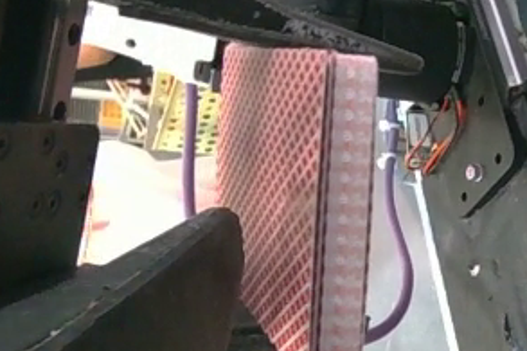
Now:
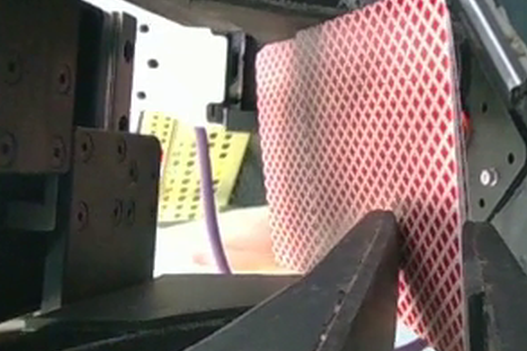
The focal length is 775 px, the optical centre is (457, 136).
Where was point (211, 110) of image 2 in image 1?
[198, 68]
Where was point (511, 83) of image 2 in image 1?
[511, 81]
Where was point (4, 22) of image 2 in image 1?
out of view
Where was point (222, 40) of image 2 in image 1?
out of view
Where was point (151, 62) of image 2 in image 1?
hidden
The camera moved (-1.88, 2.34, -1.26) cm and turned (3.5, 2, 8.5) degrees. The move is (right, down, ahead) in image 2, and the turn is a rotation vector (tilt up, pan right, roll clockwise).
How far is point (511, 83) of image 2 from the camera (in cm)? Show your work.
In image 1: (511, 81)
Lens distortion: small
Corrected for the turn = (511, 81) rotated by (-3.5, -2, -8.5) degrees = (479, 123)
Shift in y = 123 - 83 = 40 px
Pixels from centre = 123 - 136 = -13 px
Depth = (focal length × move down - pixels from centre × move ahead) / shift = (775 × 2.34 - (-13) × (-1.26)) / 40 = (1813.5 - 16.38) / 40 = 1797.12 / 40 = 44.9 cm
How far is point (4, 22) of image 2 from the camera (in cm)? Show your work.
In image 1: out of view, so can't triangulate
Depth ≈ 13.7 cm
